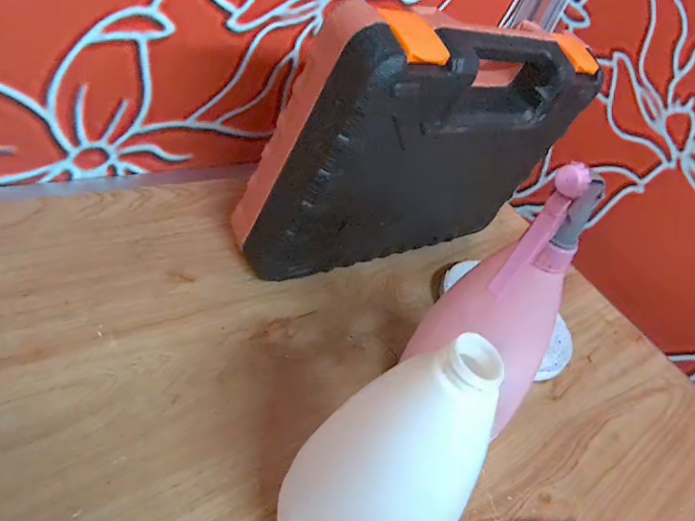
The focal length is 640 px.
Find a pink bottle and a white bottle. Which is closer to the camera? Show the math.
Pink bottle: at (504, 303), depth ≈ 35.6 cm
White bottle: at (383, 474), depth ≈ 27.2 cm
Compare the depths: 27.2 < 35.6
Closer: white bottle
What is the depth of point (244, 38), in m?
0.50
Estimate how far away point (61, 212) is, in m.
0.42
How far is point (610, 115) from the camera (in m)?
0.71
